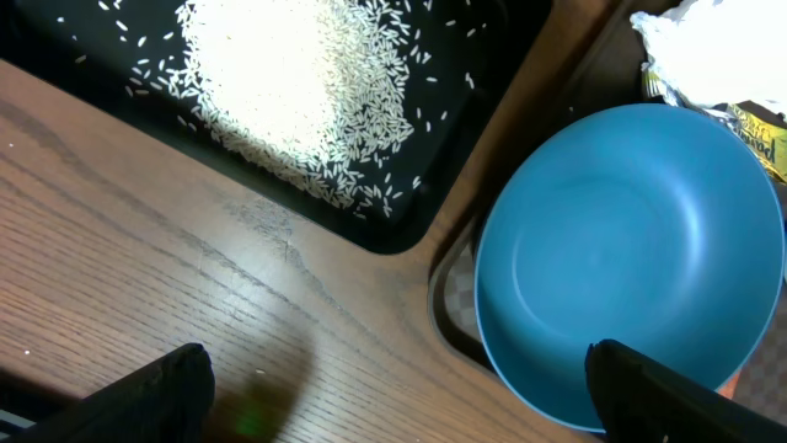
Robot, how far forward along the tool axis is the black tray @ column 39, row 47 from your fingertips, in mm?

171

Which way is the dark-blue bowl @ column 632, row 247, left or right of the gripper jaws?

right

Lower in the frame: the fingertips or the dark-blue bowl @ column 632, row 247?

the fingertips

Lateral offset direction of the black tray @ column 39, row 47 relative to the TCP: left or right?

left

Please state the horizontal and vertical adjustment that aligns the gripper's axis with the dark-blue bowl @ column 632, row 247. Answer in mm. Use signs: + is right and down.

170, 69

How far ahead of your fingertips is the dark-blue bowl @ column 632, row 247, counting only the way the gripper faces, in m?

0.178

